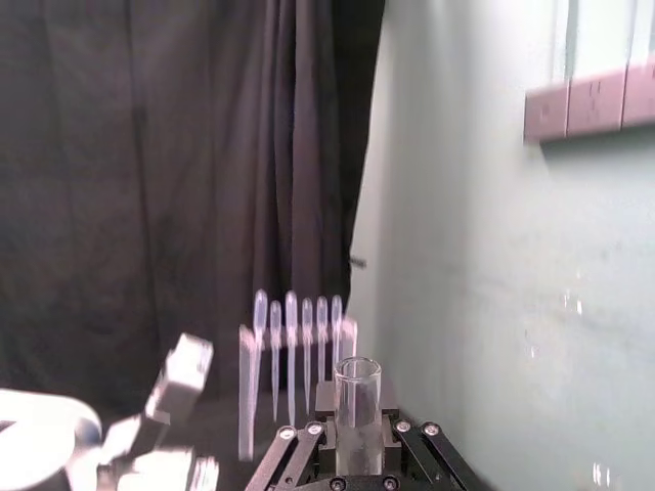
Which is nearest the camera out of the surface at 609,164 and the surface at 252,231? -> It looks like the surface at 609,164 is nearer.
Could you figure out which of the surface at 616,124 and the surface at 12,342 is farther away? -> Probably the surface at 12,342.
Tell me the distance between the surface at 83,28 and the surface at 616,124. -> The distance is about 116 cm.
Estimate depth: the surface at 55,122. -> Depth: 98 cm.
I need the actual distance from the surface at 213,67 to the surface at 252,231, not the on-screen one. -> It's about 44 cm.
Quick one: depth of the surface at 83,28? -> I'd say 97 cm.
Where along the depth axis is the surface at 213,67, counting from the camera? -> Somewhere near 104 cm.
